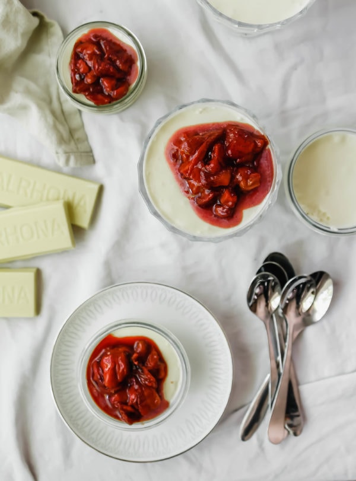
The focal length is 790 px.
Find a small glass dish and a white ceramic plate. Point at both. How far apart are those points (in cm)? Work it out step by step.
Small glass dish: at (169, 188), depth ≈ 58.4 cm
White ceramic plate: at (196, 350), depth ≈ 64.1 cm
Gap in the image plane ≈ 12.9 cm
Depth gap = 64.1 − 58.4 = 5.7 cm
Distance = √(gap in the image plane² + depth gap²) = √(12.9² + 5.7²) = 14.1 cm
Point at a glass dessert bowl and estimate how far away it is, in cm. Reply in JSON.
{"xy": [208, 170], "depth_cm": 56.0}
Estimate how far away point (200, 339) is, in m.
0.641
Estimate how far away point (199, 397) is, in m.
0.642
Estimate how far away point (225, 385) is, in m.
0.635
